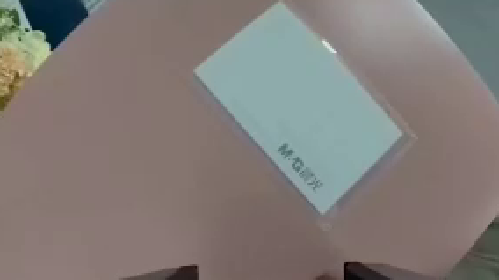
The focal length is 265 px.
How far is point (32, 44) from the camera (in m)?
0.235
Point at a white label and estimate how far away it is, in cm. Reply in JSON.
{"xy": [299, 104], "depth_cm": 11.9}
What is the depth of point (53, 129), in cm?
11.2
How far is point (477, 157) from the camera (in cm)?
12.2
